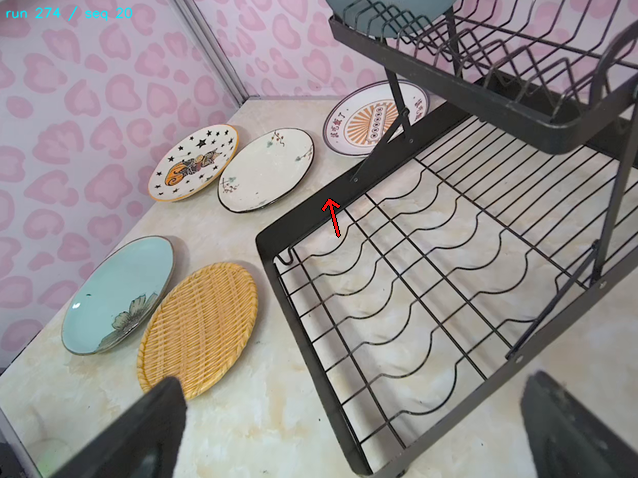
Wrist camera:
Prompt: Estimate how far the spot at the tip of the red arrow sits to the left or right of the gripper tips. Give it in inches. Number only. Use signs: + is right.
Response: -1.0

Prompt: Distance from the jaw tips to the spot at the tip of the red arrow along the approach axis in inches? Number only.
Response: 14.4

